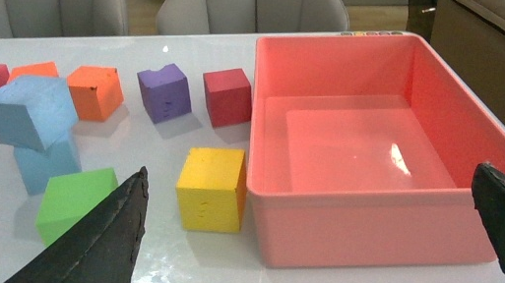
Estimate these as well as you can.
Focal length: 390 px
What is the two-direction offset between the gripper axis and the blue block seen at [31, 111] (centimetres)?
Left: 24.8cm, down: 15.1cm
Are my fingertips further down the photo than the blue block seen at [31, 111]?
Yes
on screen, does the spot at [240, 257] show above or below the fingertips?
Below
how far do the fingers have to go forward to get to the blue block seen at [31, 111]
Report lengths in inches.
10.2in
